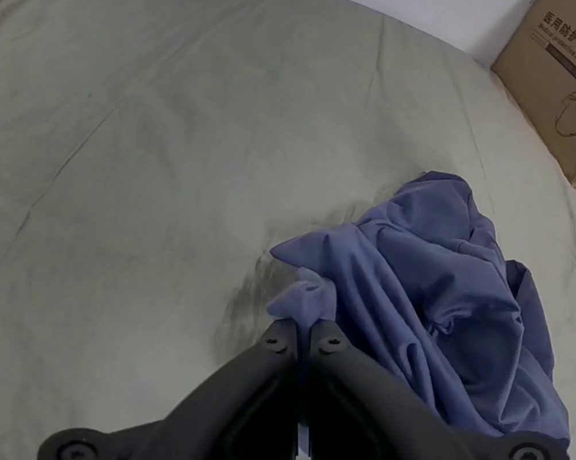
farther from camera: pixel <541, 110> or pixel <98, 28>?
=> Pixel <541, 110>.
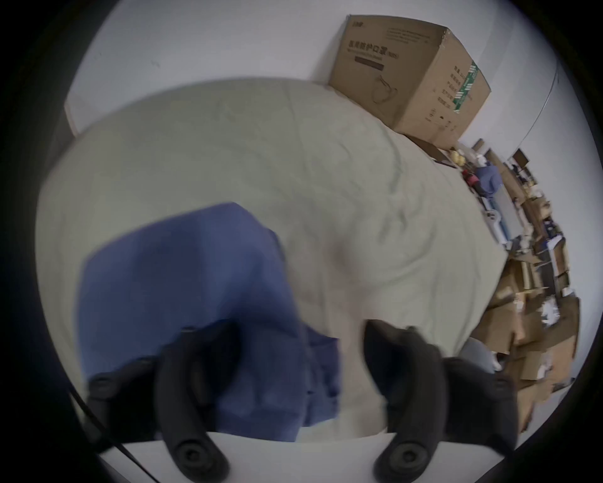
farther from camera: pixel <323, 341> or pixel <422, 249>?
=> Pixel <422, 249>.
